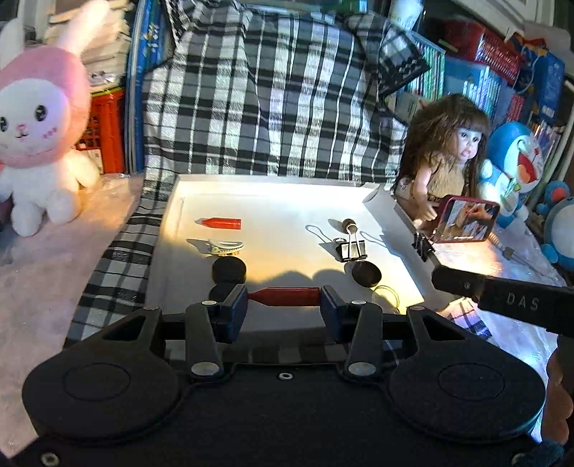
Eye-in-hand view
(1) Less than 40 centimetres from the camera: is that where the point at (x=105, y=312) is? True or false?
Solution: True
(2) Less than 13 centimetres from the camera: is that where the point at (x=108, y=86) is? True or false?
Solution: False
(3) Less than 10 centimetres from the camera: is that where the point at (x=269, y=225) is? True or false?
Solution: False
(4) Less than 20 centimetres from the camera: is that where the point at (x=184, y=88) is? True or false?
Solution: False
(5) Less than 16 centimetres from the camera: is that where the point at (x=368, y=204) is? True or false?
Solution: False
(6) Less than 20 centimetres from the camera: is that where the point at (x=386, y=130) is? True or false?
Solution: False
